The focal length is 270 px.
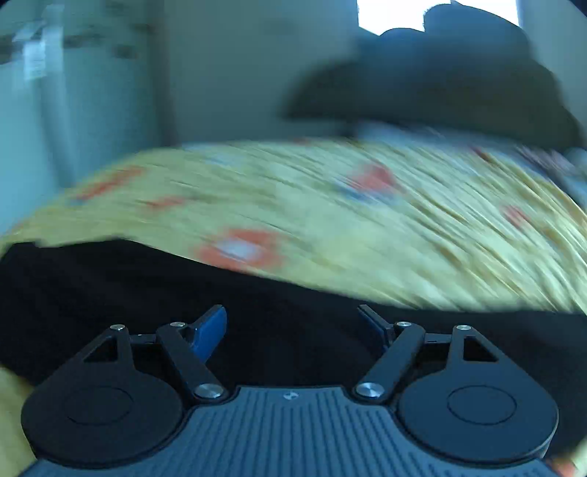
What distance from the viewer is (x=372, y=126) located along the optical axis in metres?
1.140

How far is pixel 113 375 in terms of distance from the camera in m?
0.054

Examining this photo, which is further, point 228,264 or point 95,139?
point 95,139

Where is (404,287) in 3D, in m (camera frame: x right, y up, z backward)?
(0.103, -0.039, -0.231)

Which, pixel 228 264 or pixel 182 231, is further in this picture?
pixel 182 231

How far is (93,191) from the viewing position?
20.36 inches

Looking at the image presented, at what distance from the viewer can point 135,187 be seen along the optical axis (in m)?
0.508

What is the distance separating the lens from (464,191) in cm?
40.8

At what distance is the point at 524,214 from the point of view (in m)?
0.330

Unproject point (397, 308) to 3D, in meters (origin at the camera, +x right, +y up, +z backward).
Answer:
(0.078, -0.046, -0.186)

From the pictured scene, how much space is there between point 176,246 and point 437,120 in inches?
55.87

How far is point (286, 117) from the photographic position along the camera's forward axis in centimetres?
135.4

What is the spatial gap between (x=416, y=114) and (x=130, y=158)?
1308 millimetres

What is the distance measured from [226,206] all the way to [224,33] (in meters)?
1.364

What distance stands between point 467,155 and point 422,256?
559 mm

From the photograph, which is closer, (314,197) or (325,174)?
(314,197)

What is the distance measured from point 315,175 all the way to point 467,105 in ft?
4.055

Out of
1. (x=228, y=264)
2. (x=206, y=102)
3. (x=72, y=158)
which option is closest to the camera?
(x=228, y=264)

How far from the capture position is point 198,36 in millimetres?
1168

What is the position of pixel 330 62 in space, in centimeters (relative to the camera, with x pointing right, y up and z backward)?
(19.9, 92.1, -116.6)

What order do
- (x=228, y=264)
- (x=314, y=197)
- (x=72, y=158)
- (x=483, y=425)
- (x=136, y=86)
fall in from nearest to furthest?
(x=483, y=425) < (x=228, y=264) < (x=314, y=197) < (x=72, y=158) < (x=136, y=86)

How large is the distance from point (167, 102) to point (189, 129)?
23.8 centimetres

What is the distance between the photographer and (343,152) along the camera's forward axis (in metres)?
0.621
